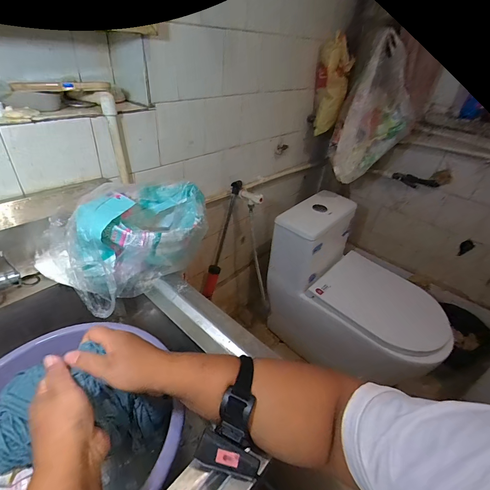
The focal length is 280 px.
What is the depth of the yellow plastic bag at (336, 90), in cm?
112.4
